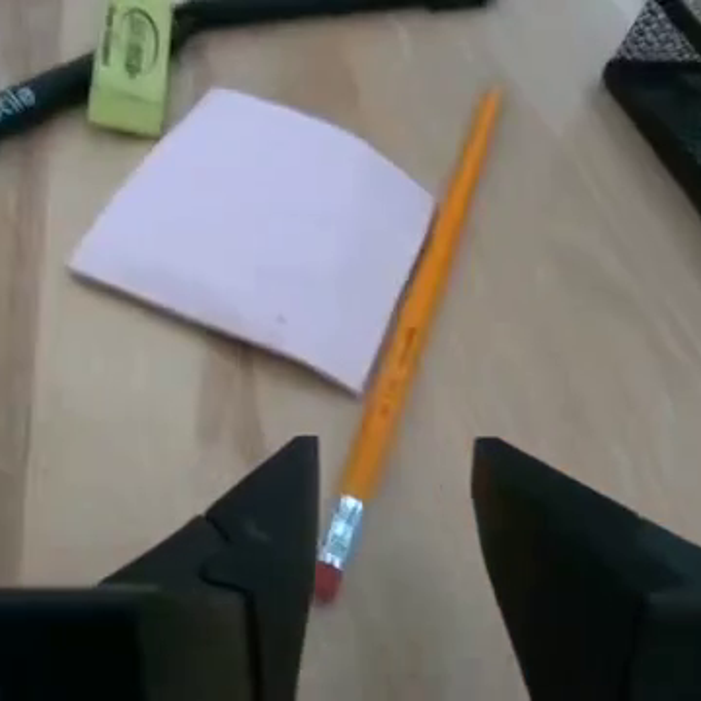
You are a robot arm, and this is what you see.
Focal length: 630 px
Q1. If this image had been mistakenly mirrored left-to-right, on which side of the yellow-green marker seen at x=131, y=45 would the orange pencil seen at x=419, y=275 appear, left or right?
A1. left

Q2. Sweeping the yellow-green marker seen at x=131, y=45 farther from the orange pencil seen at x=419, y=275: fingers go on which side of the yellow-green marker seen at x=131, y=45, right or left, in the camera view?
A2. right

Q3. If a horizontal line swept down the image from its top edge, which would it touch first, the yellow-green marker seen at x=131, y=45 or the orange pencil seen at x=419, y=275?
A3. the yellow-green marker

